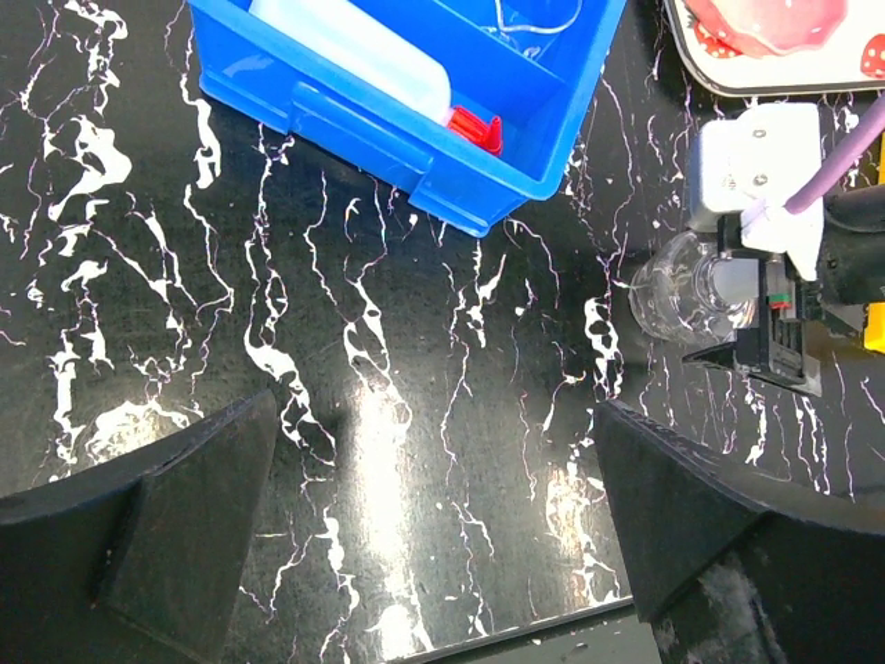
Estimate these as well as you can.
If my eyes are on the bottle @ (693, 296) and I'm where the camera is, should I glance right or left to spot the red nozzle? Left
A point further along the ray from the red nozzle past the bottle @ (693, 296) lies on which side of the bottle @ (693, 296), right or left? Right
Suppose you tipped the photo onto its side so its top edge faced right. Which of the red nozzle or the bottle @ (693, 296) would sit nearer the right edge? The red nozzle
